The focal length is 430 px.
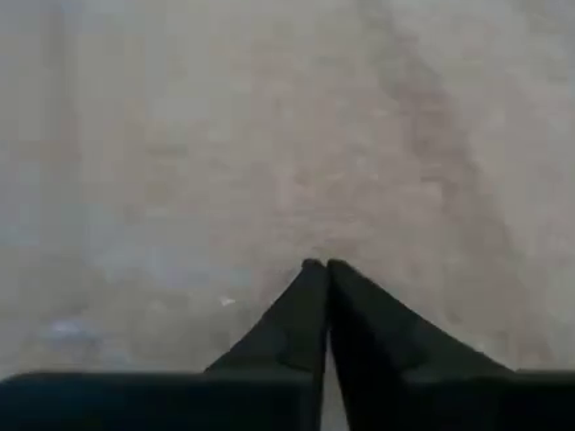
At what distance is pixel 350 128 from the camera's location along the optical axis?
114 mm

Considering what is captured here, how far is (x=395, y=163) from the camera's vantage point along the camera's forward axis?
0.366 ft

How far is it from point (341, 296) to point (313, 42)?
0.074 meters

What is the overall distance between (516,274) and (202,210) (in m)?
0.078

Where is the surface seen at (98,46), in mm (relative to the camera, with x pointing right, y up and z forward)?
(-52, 47, 119)

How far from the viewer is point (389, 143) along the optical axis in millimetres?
113

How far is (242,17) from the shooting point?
0.123 meters

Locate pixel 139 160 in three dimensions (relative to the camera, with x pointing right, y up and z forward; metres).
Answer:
(-0.037, 0.014, 0.109)

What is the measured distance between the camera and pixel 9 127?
0.110 metres

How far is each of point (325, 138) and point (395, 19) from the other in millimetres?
45

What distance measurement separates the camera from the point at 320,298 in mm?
82

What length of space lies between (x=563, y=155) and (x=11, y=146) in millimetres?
145

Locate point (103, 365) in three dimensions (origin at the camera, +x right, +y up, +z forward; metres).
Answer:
(-0.040, -0.033, 0.095)

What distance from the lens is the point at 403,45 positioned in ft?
0.402

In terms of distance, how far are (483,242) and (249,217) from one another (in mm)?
58

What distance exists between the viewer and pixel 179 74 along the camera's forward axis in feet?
0.384

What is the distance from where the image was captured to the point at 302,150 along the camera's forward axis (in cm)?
11.2
